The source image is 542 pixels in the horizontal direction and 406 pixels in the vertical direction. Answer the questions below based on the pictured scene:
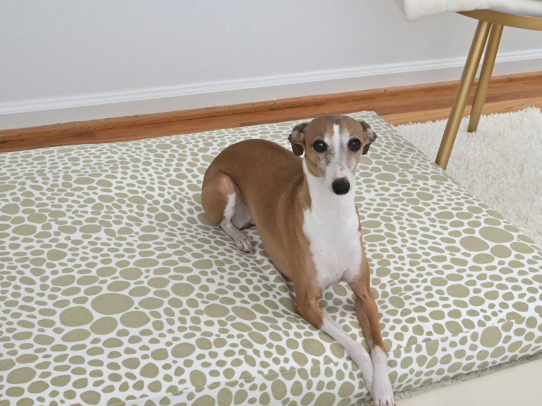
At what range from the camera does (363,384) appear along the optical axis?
1.56 metres

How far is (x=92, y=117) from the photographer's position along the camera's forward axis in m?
2.93

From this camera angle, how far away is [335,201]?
1.50 m

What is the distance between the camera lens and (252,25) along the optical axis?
2951 millimetres

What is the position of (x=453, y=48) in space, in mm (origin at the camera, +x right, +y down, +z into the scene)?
(840, -708, 3344)

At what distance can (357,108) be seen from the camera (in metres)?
3.18

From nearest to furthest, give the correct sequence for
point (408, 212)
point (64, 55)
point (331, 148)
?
point (331, 148), point (408, 212), point (64, 55)

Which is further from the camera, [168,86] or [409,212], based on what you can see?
[168,86]

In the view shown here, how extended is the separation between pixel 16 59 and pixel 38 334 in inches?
58.1

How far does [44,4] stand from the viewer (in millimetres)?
2647

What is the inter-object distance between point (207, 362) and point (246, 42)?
5.84 ft

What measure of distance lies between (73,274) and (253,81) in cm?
156

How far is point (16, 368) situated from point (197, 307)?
0.40 metres

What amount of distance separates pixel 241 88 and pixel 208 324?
1.66 m

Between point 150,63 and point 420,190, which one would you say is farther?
point 150,63

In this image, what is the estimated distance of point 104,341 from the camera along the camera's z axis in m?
1.53

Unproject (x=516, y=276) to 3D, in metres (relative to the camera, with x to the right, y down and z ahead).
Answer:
(0.59, 0.18, 1.75)

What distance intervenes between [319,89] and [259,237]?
55.1 inches

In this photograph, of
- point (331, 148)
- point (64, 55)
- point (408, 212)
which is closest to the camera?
point (331, 148)

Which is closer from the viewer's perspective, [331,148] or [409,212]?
[331,148]

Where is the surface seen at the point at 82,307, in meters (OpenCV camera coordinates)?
(-0.42, 0.23, 1.63)

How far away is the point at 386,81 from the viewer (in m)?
3.30

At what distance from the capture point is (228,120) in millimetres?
3048
